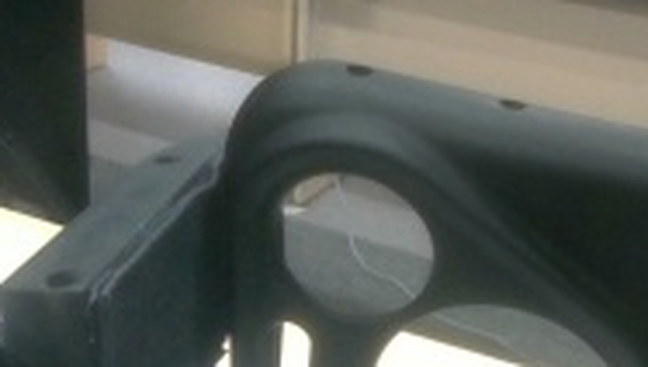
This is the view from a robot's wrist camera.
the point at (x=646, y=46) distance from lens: 1.40 metres.
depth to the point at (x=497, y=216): 0.08 metres.
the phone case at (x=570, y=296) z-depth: 0.08 metres.
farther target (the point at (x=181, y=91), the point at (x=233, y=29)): The point at (x=181, y=91).
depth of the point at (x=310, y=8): 1.73 metres.
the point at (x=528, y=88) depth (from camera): 1.57 metres.
